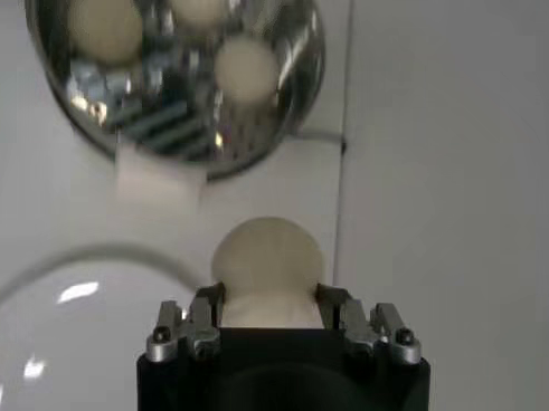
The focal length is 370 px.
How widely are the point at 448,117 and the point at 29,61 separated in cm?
75.6

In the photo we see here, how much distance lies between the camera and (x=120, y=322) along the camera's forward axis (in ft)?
1.57

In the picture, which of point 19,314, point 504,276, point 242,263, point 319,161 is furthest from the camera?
point 504,276

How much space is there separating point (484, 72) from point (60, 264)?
35.85 inches

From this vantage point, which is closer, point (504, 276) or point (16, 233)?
point (16, 233)

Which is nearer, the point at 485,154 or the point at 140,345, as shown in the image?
the point at 140,345

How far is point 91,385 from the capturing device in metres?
0.45

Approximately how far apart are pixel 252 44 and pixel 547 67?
0.85 metres

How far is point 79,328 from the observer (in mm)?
459

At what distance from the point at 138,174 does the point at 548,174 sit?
892 millimetres

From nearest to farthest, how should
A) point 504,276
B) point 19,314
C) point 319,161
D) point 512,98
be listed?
point 19,314, point 319,161, point 504,276, point 512,98

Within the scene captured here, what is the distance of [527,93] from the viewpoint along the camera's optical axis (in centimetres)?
86.6

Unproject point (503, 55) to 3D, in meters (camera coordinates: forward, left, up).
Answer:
(0.864, -0.523, 0.344)

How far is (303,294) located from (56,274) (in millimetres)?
382

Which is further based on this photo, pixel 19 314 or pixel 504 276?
pixel 504 276

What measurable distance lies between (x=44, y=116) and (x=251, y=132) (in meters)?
0.31

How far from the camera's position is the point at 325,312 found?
0.21 metres

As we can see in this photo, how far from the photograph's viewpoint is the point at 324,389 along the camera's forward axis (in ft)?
0.42

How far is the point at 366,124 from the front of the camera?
692mm

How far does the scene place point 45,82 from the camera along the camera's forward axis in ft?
1.65

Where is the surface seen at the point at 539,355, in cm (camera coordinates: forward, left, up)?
(74.0, -51.7, -29.4)

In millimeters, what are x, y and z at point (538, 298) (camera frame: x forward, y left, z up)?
(766, -532, -189)

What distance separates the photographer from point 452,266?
70.5cm
